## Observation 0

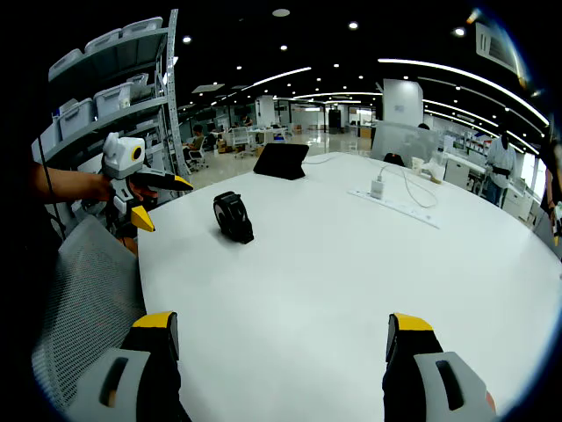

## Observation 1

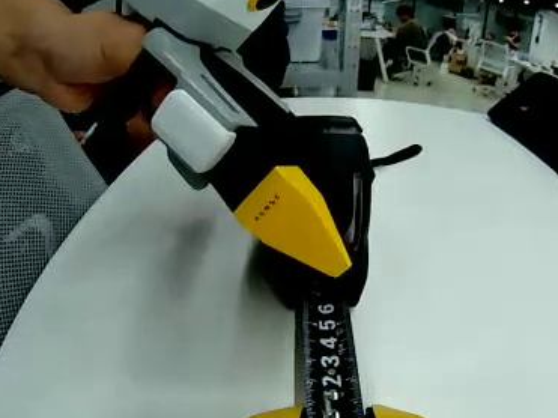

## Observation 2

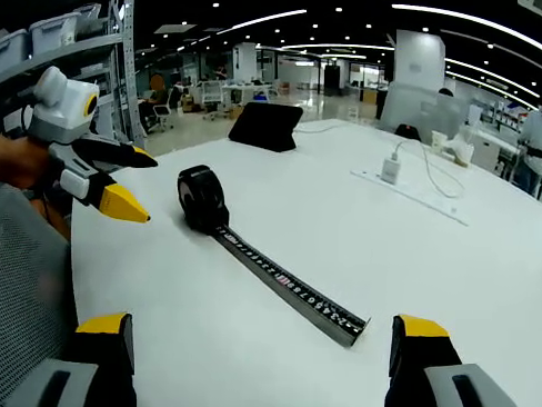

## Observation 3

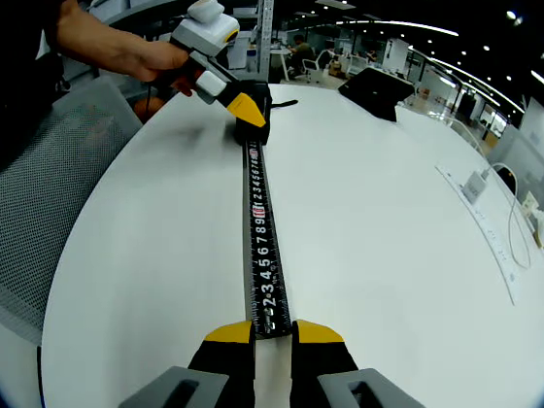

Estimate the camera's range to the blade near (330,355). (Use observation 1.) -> Somewhere near 0.12 m.
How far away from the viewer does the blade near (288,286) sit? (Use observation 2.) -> Roughly 0.24 m.
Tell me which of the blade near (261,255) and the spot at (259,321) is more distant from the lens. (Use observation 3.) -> The blade near (261,255) is the farther one.
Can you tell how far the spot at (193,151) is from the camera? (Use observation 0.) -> Looks like 4.03 m.
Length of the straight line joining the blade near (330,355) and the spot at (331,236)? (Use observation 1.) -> Around 0.05 m, point to point.
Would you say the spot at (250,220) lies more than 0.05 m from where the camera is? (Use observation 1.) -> Yes.
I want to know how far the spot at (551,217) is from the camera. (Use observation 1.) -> 0.22 m, roughly.
